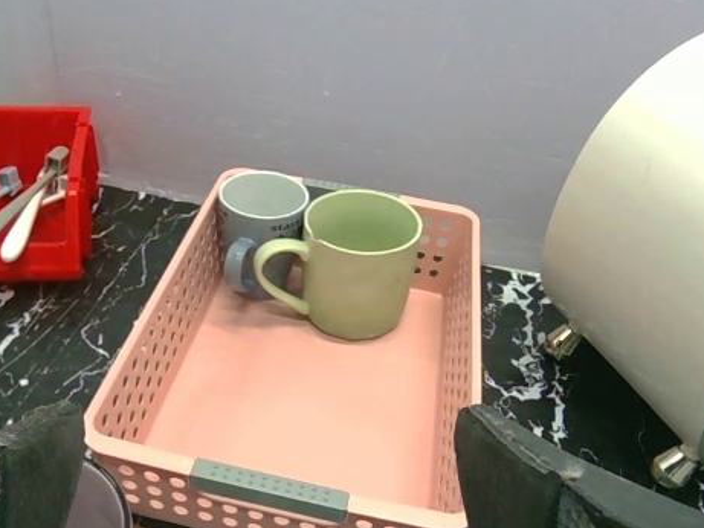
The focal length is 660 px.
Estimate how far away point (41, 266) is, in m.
0.51
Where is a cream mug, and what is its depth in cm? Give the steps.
Pixel: (350, 211)
Opposite edges: (267, 242), (411, 278)
Apparent size = √((411 − 267)² + (278 − 242)²) = 148 px
Real size ≈ 10.8 cm
Depth = focal length × real size / apparent size = 660 × 10.8 / 148 = 48.2 cm
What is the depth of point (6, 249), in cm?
48.9
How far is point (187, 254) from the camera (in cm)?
46.2
